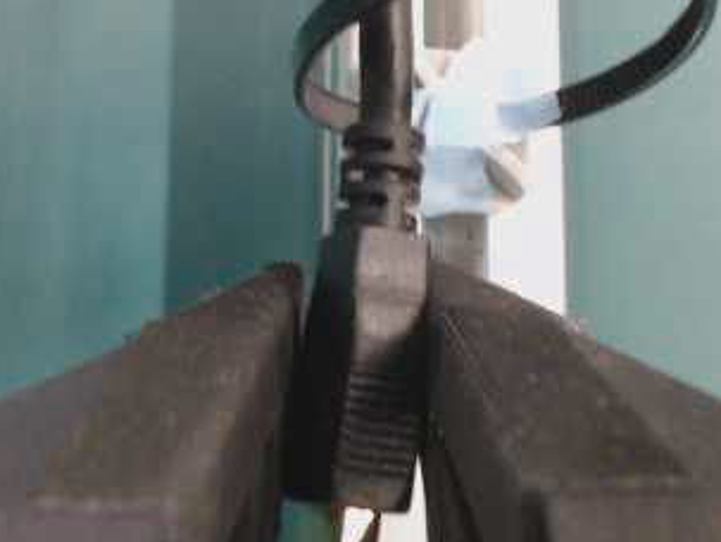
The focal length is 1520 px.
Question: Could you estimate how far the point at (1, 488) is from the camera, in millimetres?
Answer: The point at (1, 488) sits about 92 millimetres away.

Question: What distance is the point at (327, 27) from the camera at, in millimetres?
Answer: I'd estimate 152 millimetres.

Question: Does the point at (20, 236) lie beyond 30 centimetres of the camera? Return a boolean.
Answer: False

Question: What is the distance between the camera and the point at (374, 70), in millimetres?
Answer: Depth: 143 millimetres.

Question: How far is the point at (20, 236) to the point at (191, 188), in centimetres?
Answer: Around 2.5 centimetres.

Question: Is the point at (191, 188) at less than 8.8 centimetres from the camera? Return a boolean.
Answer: False

